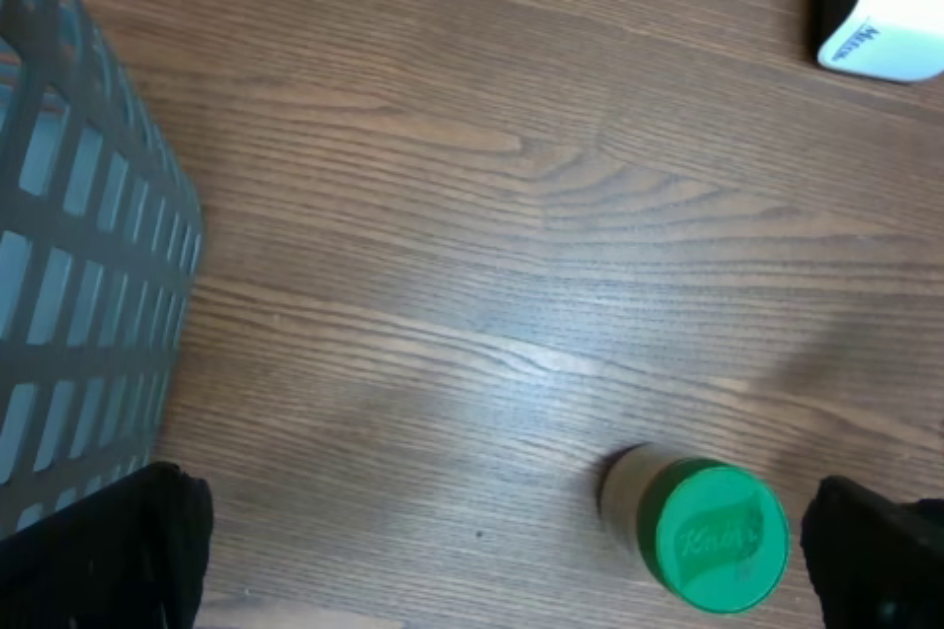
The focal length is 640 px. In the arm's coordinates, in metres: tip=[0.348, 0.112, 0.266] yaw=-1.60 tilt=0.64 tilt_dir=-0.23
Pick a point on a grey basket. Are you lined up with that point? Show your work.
Grey basket: at (34, 223)
Going straight down, the gripper lands at: (424, 413)
Offset right in the picture ~ -0.104 m
Offset up in the picture ~ 0.055 m
Picture right, in the arm's axes = (cos(yaw), sin(yaw)) = (cos(-1.60), sin(-1.60)) = (-0.029, -1.000)
Picture up, in the arm's axes = (-sin(yaw), cos(yaw)) = (1.000, -0.029)
Move = offset right * picture right + offset up * picture up = -0.104 * (-0.029, -1.000) + 0.055 * (1.000, -0.029) = (0.058, 0.102) m
Target = tip + move = (0.348, 0.112) + (0.058, 0.102) = (0.406, 0.214) m
Distance to move = sqrt(0.058**2 + 0.102**2) = 0.117 m
Lined up (within 0.02 m)? 0.117 >= 0.02, so no
